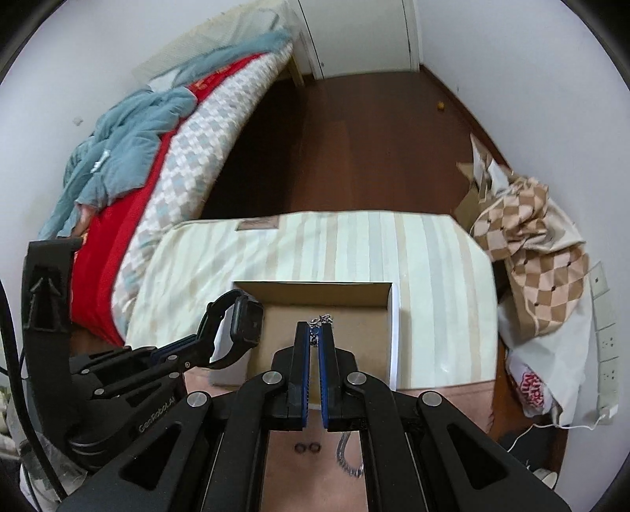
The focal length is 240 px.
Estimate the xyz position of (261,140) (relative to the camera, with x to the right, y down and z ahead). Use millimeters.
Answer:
(-319, -777, 1317)

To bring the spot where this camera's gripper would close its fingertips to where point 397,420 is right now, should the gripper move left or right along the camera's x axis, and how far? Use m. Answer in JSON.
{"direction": "right", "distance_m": 0.022}

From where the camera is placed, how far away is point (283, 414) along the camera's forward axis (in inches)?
2.53

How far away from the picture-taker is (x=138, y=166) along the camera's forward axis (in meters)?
0.496

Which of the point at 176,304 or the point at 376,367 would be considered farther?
the point at 176,304

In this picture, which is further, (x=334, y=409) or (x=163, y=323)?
(x=163, y=323)

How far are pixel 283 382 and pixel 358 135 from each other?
1.318 metres

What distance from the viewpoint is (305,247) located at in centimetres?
34.2

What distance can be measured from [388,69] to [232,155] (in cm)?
156.8

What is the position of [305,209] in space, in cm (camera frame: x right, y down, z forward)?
(-3.1, -23.9, 98.1)

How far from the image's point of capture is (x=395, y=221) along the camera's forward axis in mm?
324

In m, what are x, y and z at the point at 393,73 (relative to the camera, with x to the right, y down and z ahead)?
(0.685, -1.648, 1.485)

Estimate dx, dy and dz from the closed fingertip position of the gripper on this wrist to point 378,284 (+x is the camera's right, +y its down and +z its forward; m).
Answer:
(0.061, -0.020, 0.095)

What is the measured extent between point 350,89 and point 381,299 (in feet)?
5.910

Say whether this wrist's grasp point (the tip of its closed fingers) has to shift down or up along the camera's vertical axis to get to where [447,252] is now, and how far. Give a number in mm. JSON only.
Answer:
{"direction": "up", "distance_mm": 56}

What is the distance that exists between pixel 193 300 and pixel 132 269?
0.201m

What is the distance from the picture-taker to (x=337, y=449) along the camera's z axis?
0.711 ft

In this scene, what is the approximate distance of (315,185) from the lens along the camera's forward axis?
1032 mm

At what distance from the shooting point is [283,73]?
1.598m

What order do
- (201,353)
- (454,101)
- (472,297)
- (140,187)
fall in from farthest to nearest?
(454,101) → (140,187) → (472,297) → (201,353)

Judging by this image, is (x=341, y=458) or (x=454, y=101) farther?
(x=454, y=101)

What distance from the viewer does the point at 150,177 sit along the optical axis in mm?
515

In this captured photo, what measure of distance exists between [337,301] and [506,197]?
23.04 inches

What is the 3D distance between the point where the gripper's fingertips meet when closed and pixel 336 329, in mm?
159

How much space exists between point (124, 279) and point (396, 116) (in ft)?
4.869

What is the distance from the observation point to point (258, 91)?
2.769 feet

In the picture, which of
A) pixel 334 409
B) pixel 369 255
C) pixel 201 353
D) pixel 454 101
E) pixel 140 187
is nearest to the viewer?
pixel 334 409
